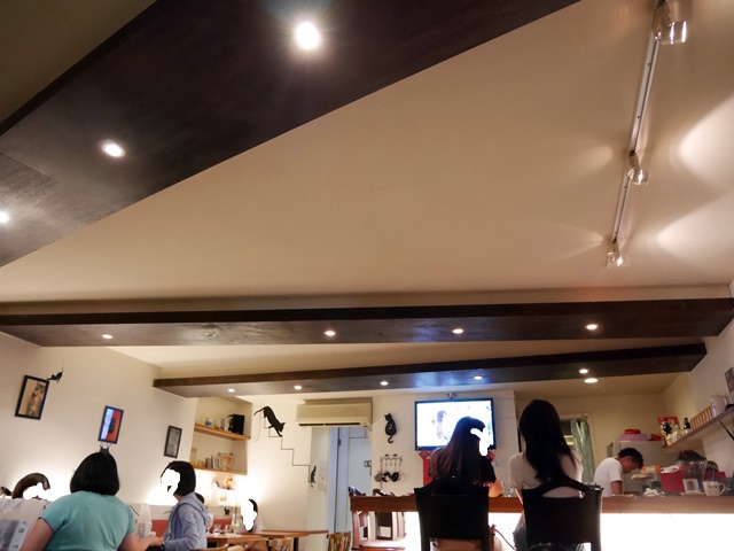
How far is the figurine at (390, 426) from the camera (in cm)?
654.2
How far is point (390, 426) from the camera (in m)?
6.52
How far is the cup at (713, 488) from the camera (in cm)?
305.0
